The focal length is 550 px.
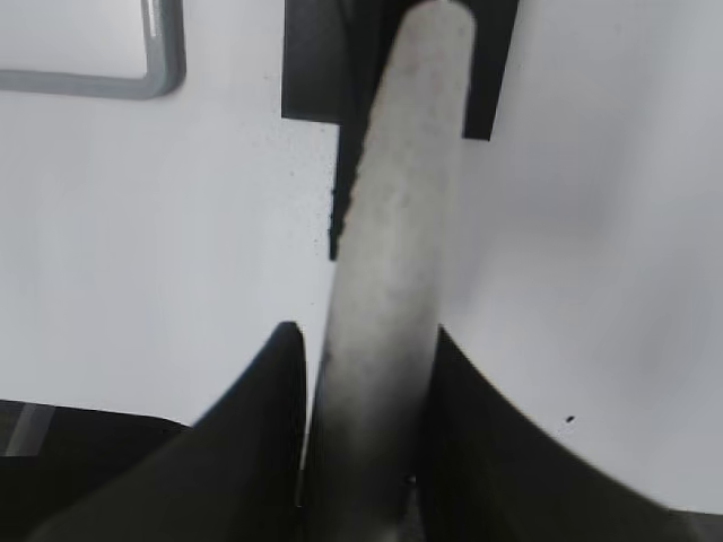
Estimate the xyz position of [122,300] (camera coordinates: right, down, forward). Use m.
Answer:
(-0.107, 0.022, 0.247)

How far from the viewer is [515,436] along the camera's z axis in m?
0.076

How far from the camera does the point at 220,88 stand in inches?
7.96

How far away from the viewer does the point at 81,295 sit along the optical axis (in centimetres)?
24.6

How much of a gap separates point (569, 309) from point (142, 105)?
191 millimetres

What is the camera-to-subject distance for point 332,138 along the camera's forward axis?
0.688ft

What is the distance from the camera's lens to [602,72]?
0.194 metres

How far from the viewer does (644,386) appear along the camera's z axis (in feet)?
0.843

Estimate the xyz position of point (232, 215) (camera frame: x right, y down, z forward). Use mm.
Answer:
(-53, -14, 225)

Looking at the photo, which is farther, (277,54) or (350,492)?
(277,54)

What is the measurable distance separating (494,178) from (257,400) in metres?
0.152

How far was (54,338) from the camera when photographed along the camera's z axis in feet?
0.847

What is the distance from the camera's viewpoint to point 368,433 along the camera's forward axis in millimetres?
85

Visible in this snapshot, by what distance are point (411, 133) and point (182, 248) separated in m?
0.182

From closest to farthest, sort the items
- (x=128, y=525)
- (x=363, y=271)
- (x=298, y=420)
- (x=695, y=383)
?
1. (x=128, y=525)
2. (x=363, y=271)
3. (x=298, y=420)
4. (x=695, y=383)

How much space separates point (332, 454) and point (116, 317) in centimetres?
19.5

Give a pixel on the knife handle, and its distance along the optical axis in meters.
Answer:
(384,283), 0.078 meters

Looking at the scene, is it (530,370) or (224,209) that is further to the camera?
(530,370)
